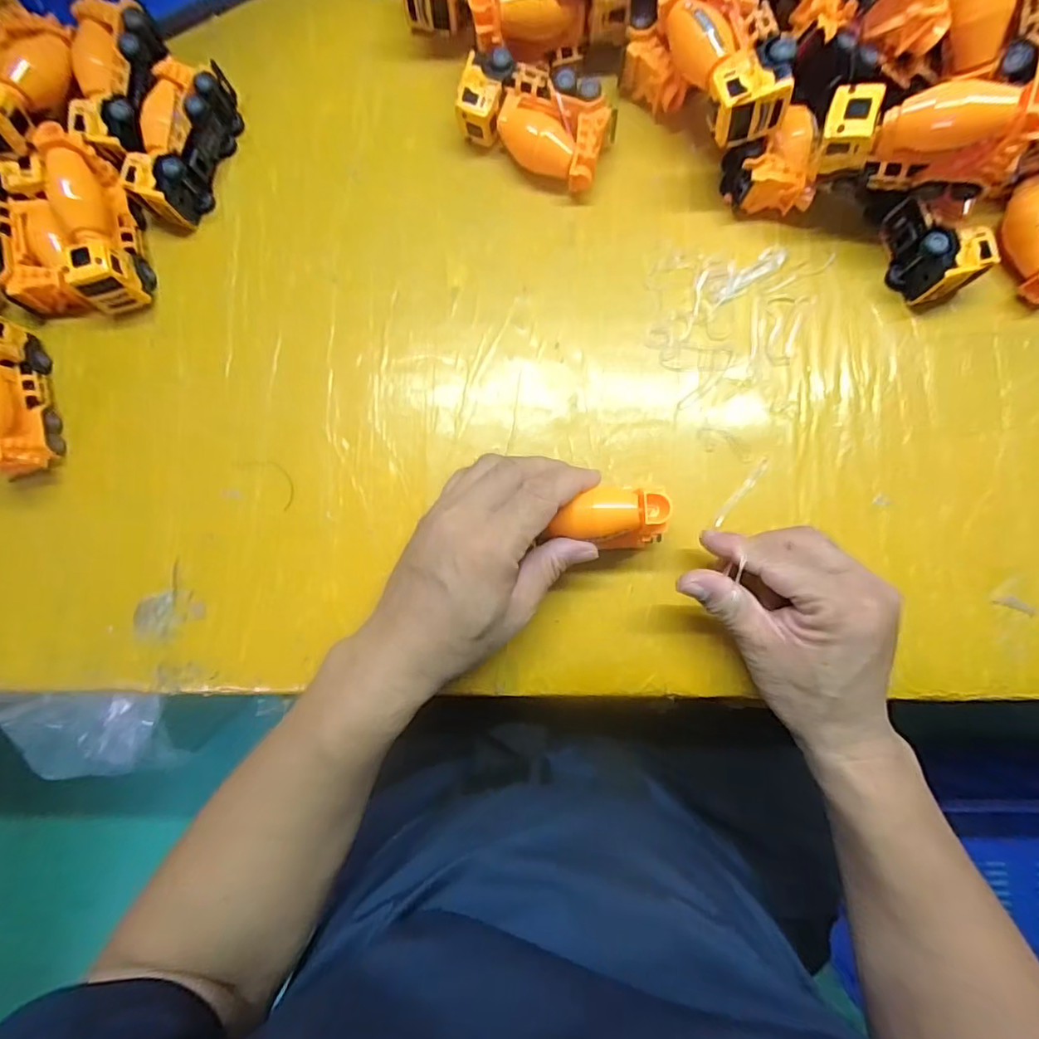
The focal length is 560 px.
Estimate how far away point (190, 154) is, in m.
0.372
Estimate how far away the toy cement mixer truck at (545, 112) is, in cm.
37.6
